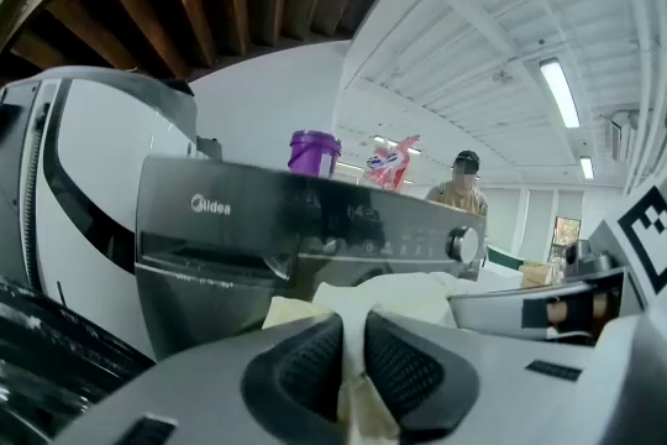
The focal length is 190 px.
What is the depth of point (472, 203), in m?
1.175
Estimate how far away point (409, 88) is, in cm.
218.1
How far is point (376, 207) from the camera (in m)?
0.228
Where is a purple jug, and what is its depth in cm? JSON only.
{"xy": [315, 152], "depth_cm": 50.4}
